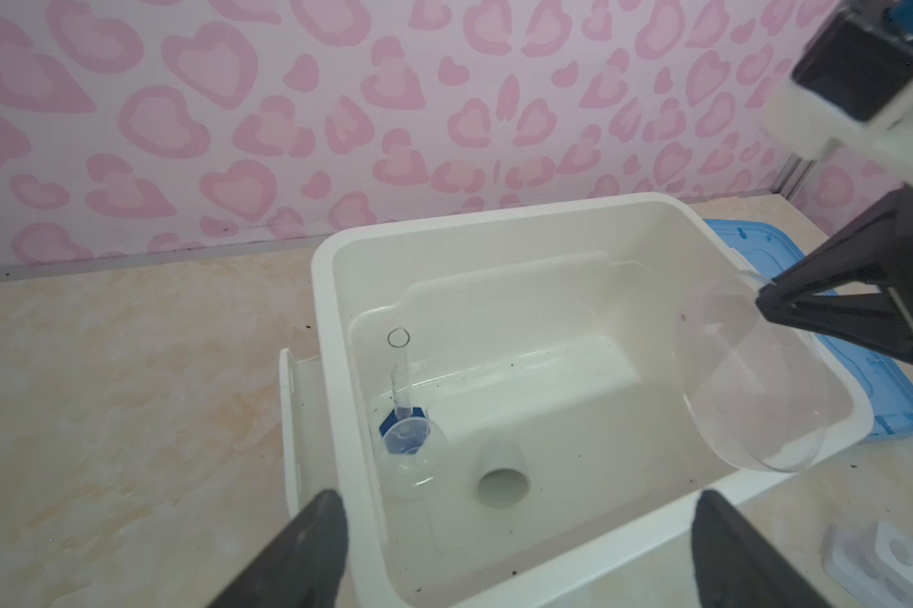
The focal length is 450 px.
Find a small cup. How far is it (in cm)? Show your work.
Pixel: (501, 481)
Opposite edges: (476, 472), (527, 472)
Apparent size = 527 - 476 = 51 px
Actual size ~ 4.4 cm
Depth = focal length * actual size / apparent size = 450 * 4.4 / 51 = 38.8 cm
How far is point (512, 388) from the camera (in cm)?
44.6
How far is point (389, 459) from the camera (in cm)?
38.0
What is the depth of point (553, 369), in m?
0.47
